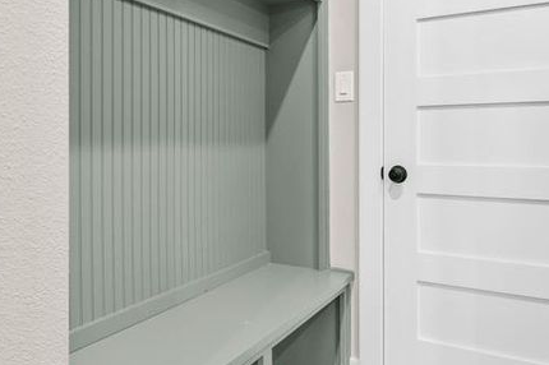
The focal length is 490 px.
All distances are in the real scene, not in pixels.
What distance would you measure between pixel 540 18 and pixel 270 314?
4.42 feet

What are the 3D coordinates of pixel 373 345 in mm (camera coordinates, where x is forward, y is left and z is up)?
(2042, -398, -649)

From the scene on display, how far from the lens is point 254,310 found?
1.66 metres

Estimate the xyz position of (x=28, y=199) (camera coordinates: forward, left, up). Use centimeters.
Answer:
(75, 37, -2)

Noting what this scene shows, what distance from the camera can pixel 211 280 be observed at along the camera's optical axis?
6.11 feet

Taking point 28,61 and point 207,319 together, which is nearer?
point 28,61

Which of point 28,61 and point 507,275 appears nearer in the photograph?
point 28,61

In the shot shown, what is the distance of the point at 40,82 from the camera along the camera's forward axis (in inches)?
29.8

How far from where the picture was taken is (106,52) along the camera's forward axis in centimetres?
141

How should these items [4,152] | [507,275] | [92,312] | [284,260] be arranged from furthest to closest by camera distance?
[284,260] > [507,275] > [92,312] > [4,152]

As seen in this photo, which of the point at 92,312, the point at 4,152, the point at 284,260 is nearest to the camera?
the point at 4,152

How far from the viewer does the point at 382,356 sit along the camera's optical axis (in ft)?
6.67

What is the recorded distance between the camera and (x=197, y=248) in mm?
1807

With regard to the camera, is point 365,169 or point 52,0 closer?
point 52,0

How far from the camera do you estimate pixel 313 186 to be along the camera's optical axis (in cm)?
209

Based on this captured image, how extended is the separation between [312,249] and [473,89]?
2.96 ft

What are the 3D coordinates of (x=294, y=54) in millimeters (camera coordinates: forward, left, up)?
(2095, -84, 556)

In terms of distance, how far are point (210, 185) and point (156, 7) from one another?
2.18 feet

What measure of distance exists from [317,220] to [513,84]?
2.99ft

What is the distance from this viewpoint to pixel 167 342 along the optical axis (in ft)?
4.68

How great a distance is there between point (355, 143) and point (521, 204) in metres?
0.65

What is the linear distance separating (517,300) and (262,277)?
0.94 meters

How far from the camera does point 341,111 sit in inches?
81.1
